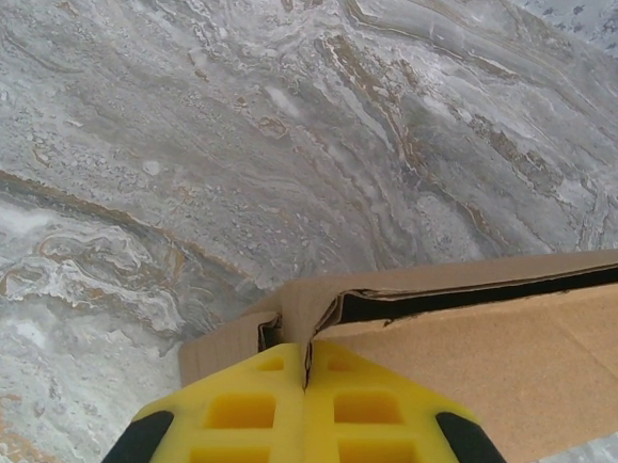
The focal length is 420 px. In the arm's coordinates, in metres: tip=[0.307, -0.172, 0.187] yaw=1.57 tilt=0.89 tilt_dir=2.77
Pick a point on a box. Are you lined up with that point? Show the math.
Box: pixel (521, 338)
Spot straight below the gripper: (191, 369)
Error right in the picture ≈ 0.074 m
Error up in the picture ≈ 0.009 m
Picture right, in the arm's axes = (cos(yaw), sin(yaw)) = (cos(1.57), sin(1.57)) = (0.001, 1.000)
Picture up, in the arm's axes = (-sin(yaw), cos(yaw)) = (-1.000, 0.001)
Move = error right × picture right + error up × picture up = 0.074 × (0.001, 1.000) + 0.009 × (-1.000, 0.001) = (-0.009, 0.074) m
Target = tip + move = (0.307, -0.172) + (-0.009, 0.074) = (0.298, -0.098) m
Length of the move = √((-0.009)² + 0.074²) = 0.075 m
Lined up (within 0.02 m)? 0.075 ≥ 0.02, so no
